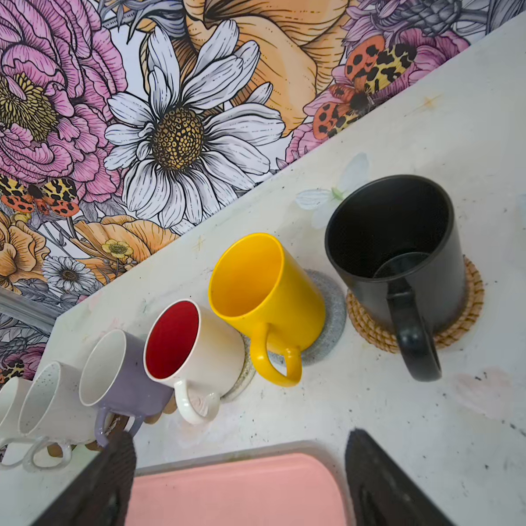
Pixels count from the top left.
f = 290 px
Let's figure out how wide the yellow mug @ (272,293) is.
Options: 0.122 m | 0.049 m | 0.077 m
0.077 m
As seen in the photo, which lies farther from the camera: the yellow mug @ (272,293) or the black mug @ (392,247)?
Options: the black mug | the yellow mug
the black mug
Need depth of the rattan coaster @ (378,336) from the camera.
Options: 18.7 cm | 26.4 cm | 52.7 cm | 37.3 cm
26.4 cm
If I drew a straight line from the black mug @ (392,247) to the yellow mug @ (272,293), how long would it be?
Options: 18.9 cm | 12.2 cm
12.2 cm
